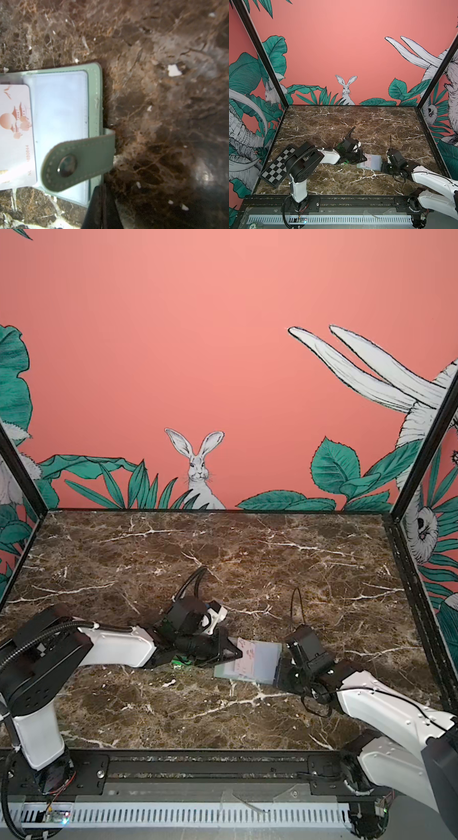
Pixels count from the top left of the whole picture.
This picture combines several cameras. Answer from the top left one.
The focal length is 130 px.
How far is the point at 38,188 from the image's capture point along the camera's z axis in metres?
0.118

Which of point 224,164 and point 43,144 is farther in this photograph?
point 43,144

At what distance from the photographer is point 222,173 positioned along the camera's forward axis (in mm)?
78

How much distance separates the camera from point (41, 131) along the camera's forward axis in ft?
0.339

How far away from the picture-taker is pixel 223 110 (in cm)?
7.6

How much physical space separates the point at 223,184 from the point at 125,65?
8.7 centimetres

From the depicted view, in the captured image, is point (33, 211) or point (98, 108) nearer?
point (98, 108)

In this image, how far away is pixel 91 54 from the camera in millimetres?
93

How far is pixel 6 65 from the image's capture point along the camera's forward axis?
11.8 centimetres

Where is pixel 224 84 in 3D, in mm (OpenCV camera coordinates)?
(57, -15, 75)

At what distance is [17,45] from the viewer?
11.2cm

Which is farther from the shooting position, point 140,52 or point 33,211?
point 33,211

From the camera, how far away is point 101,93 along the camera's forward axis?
8.9 centimetres

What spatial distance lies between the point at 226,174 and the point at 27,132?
5.60 inches

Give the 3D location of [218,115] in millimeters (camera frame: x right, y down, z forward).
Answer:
(56, 1, 76)

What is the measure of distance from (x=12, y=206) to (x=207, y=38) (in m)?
0.225

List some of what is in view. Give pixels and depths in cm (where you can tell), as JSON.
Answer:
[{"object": "strap", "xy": [79, 160]}, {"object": "card holder", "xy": [97, 83], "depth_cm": 8.8}, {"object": "table", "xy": [176, 119], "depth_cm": 8.2}]

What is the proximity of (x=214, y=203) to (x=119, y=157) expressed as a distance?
60 millimetres
